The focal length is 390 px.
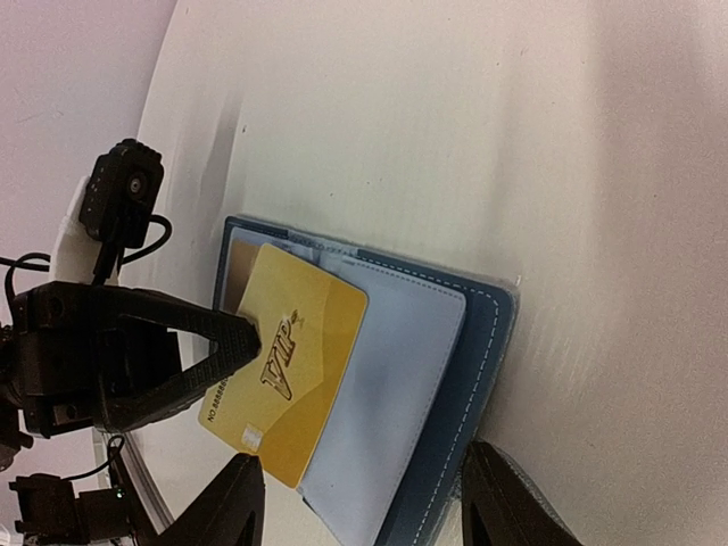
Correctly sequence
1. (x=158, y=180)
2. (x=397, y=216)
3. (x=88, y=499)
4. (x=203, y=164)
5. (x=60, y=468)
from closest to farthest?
1. (x=397, y=216)
2. (x=158, y=180)
3. (x=203, y=164)
4. (x=88, y=499)
5. (x=60, y=468)

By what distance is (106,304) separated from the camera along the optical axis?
0.145 meters

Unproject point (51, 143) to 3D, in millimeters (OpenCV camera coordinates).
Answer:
(-392, -168, 379)

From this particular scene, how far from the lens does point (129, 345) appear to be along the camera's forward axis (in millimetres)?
152

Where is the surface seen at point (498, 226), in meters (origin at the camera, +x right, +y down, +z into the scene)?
(0.038, -0.012, 0.099)

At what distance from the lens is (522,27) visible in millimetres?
92

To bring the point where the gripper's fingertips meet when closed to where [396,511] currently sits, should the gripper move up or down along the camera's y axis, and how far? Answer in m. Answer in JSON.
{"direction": "down", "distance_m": 0.018}

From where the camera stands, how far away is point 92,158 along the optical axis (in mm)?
424

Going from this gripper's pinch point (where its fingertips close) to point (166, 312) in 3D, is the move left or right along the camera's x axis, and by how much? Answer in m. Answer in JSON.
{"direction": "left", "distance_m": 0.078}

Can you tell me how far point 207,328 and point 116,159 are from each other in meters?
0.099

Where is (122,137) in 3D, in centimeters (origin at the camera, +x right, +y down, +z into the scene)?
(-31.6, -18.5, 44.3)

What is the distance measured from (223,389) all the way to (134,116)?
46.3 cm

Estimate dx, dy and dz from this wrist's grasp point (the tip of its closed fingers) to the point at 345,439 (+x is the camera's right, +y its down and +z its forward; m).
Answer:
(-0.003, 0.001, 0.024)

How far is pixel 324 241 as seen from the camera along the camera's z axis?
0.452 feet

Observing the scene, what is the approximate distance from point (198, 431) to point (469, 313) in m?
0.219

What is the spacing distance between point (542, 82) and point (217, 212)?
18.8cm

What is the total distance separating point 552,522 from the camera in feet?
0.188

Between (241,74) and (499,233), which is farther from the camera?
(241,74)

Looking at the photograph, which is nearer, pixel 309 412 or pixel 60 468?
pixel 309 412

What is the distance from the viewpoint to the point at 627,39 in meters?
0.071

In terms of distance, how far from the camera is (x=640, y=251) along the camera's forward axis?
0.236ft

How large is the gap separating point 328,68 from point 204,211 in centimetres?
12.8

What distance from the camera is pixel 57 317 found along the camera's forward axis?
0.130 metres

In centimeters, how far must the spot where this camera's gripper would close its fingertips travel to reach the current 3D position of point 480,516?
3.5

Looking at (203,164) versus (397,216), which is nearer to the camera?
(397,216)

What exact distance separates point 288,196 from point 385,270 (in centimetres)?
7.4

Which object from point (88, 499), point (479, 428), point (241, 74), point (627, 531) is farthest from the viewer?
point (88, 499)
